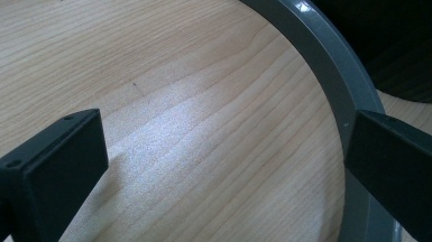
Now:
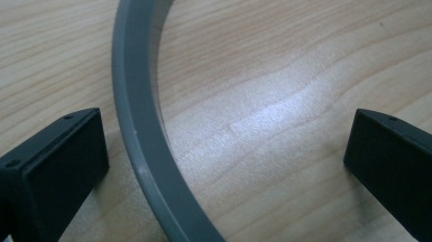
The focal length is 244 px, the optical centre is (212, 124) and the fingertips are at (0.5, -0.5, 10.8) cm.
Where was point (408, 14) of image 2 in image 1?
[162, 69]
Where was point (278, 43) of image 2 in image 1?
[17, 123]
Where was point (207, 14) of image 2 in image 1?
out of view
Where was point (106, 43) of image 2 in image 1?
out of view
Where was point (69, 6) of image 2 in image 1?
out of view
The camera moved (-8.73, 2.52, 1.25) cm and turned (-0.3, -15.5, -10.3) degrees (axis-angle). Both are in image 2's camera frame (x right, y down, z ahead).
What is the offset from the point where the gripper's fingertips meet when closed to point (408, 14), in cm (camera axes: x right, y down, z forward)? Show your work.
Match in image 1: (162, 69)
Lens distortion: small
Corrected for the turn = (162, 69) rotated by (0.3, 15.5, 10.3) degrees = (239, 66)
Disparity in x = 239 - 408 = -169 px
Pixels from centre = 239 - 212 = 27 px
Depth = (focal length * move right - pixels from centre * move ahead) / disparity = (244 * (-8.73) - 27 * 1.25) / (-169) = (-2130.12 - 33.75) / (-169) = -2163.87 / (-169) = 12.8 cm
Right of the camera ~ 10.4 cm
Down from the camera ~ -5.9 cm
From the fingertips = (right, down, depth) - fingertips = (10.4, -5.9, 12.8) - (0.5, -0.5, 10.8) = (9.9, -5.4, 2.0) cm
If I closed now, would that point be between the fingertips? no
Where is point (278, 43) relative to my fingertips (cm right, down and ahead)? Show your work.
Match in image 1: (17, 123)
Lens distortion: small
Corrected for the turn = (17, 123) rotated by (0.3, 15.5, 10.3) degrees = (110, 98)
Disparity in x = 110 - 278 = -168 px
Pixels from centre = 110 - 212 = -102 px
Depth = (focal length * move right - pixels from centre * move ahead) / disparity = (244 * (-8.73) - (-102) * 1.25) / (-168) = (-2130.12 - (-127.5)) / (-168) = -2002.62 / (-168) = 11.9 cm
Right of the camera = (x - centre x) * depth / focal length = (278 - 212) * 11.9 / 244 = 3.2 cm
Down from the camera = (y - centre y) * depth / focal length = (43 - 124) * 11.9 / 244 = -4.0 cm
From the fingertips = (right, down, depth) - fingertips = (3.2, -4.0, 11.9) - (0.5, -0.5, 10.8) = (2.7, -3.5, 1.1) cm
If I closed now, would that point be between the fingertips? no
